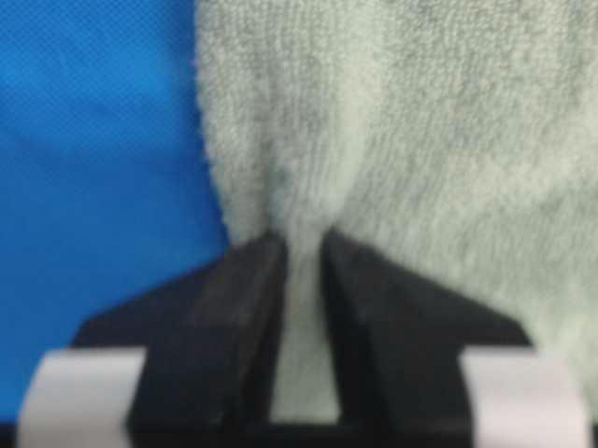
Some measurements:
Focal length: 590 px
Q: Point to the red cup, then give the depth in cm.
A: No red cup in view
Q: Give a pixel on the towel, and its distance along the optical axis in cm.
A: x=392, y=140, 14 centimetres
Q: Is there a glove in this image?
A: No
